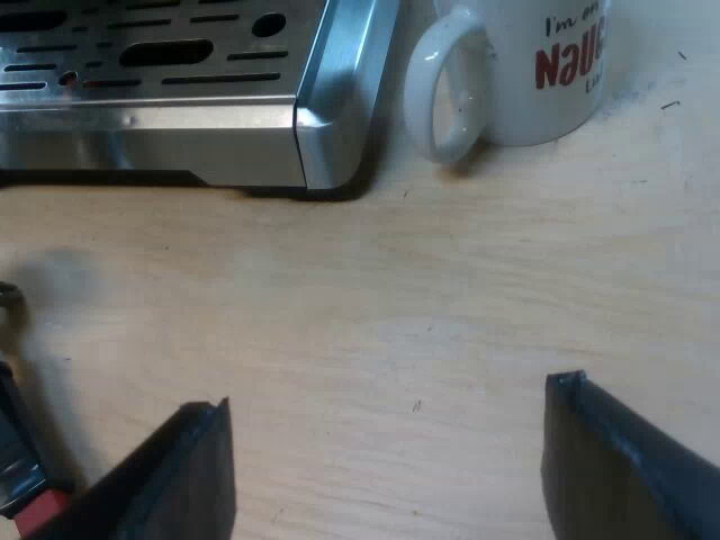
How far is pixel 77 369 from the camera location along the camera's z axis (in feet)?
1.137

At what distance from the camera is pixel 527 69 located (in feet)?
1.036

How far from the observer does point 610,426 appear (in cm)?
9.4

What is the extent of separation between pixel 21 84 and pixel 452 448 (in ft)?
1.012

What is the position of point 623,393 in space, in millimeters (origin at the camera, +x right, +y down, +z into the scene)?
(103, 45, 282)

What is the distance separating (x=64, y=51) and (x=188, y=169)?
4.34 inches

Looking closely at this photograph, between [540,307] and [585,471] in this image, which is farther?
[540,307]

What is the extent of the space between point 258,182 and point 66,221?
0.126 meters

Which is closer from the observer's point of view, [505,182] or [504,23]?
[504,23]

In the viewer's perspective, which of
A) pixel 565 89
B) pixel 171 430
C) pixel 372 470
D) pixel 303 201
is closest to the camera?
pixel 171 430

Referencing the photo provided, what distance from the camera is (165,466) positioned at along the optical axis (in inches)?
3.54

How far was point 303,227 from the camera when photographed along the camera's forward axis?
364 millimetres

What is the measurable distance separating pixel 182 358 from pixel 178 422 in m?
0.244

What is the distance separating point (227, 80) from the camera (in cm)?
35.1

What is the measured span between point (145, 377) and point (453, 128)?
195 mm

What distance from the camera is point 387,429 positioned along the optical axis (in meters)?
0.295

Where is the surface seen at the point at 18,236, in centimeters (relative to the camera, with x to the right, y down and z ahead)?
(-20.6, -2.7, 40.6)

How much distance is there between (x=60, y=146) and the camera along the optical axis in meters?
0.378

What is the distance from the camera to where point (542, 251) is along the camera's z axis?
0.325m

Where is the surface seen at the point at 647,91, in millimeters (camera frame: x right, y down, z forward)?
(145, -100, 363)

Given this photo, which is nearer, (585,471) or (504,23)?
(585,471)

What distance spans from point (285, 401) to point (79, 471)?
0.326 ft

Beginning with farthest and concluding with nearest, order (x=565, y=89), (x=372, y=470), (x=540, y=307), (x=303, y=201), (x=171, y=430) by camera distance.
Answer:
(x=303, y=201)
(x=565, y=89)
(x=540, y=307)
(x=372, y=470)
(x=171, y=430)
